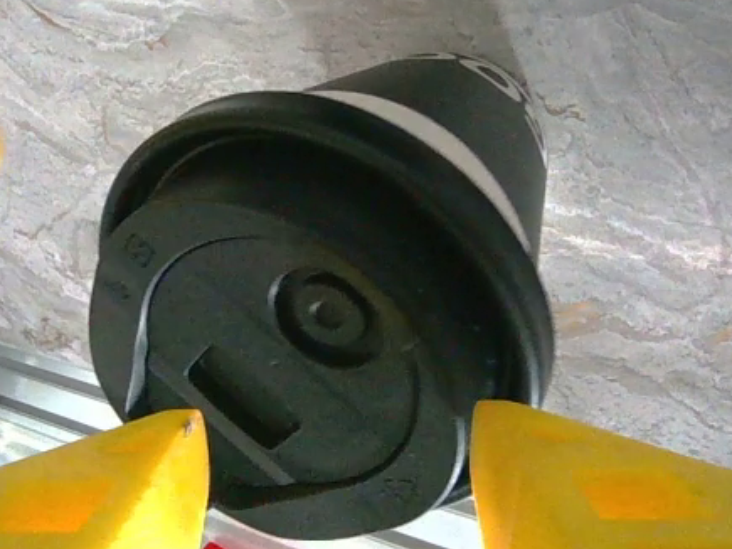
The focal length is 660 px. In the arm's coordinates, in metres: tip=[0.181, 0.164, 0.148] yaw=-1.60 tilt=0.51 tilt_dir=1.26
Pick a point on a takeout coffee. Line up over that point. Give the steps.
Takeout coffee: at (322, 305)
Going straight down, the gripper lands at: (370, 397)
Gap right in the picture ≈ -0.009 m
Gap up in the picture ≈ 0.013 m
Picture right, in the arm's axes = (cos(yaw), sin(yaw)) = (cos(-1.60), sin(-1.60)) = (-0.029, -1.000)
Picture up, in the arm's axes = (-sin(yaw), cos(yaw)) = (1.000, -0.029)
Move = gap right × picture right + gap up × picture up = -0.009 × (-0.029, -1.000) + 0.013 × (1.000, -0.029) = (0.013, 0.009) m
Goal = tip + move = (0.181, 0.164) + (0.013, 0.009) = (0.194, 0.173) m
Length of the move = √(0.013² + 0.009²) = 0.016 m
Lined up before moving (within 0.02 m)? 0.016 < 0.02, so yes
